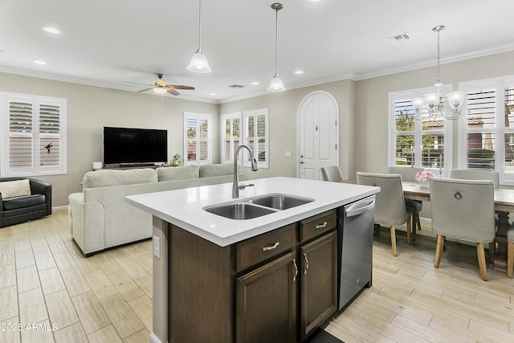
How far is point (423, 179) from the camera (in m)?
3.40
